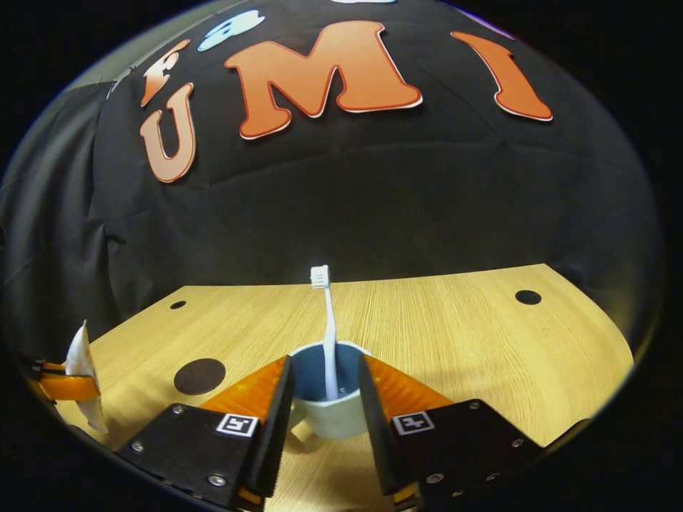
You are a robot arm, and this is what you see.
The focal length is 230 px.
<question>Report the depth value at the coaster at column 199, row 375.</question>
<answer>248mm</answer>
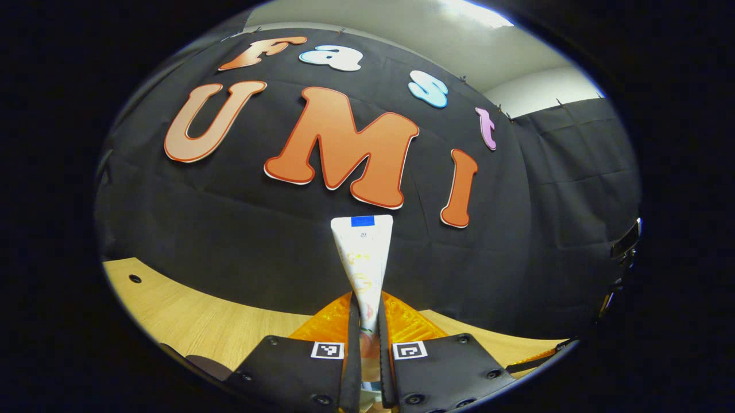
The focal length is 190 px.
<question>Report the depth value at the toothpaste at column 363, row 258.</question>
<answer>112mm</answer>
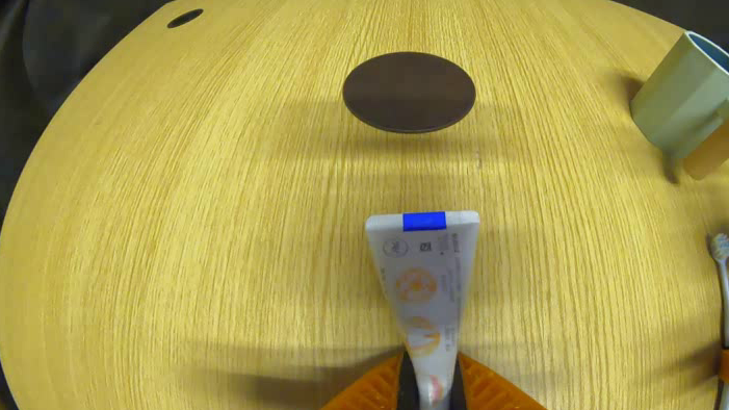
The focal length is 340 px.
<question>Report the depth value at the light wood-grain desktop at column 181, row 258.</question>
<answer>168mm</answer>
